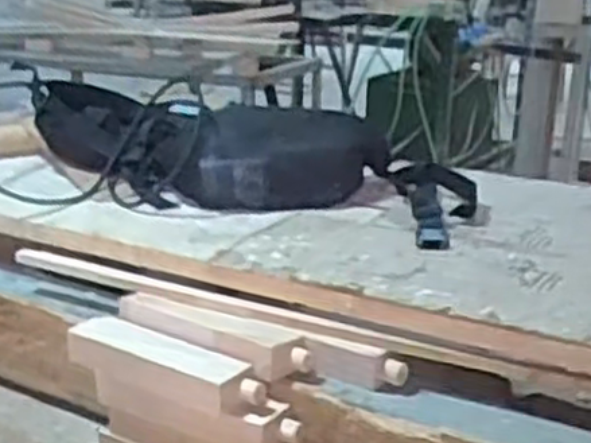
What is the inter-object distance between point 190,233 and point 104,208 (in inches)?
6.11

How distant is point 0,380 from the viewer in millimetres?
1068

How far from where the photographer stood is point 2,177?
1263 millimetres

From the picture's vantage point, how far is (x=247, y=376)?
0.805m

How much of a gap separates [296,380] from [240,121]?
1.180 ft

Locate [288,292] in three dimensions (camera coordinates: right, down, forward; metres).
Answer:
(-0.006, 0.064, 0.863)

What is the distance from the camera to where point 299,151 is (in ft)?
3.435

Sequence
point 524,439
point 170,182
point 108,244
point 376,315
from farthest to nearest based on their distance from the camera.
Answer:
point 170,182 > point 108,244 > point 376,315 > point 524,439

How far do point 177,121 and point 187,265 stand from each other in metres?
0.277

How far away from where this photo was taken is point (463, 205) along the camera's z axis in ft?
3.313

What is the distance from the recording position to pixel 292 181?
105.2 centimetres

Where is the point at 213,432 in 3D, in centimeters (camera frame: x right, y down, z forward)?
(-6.9, 17.6, 79.7)

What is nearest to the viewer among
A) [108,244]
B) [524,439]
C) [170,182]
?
[524,439]

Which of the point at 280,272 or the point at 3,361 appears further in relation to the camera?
the point at 3,361

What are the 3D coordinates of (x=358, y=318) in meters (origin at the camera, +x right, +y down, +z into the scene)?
(0.054, 0.082, 0.817)

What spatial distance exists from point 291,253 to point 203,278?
86 mm

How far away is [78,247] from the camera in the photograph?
39.51 inches

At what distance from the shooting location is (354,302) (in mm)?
817

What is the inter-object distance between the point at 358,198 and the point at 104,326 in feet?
1.088

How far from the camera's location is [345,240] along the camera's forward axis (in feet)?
3.107

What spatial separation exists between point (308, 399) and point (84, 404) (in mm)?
304

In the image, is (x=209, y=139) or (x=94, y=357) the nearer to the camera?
(x=94, y=357)
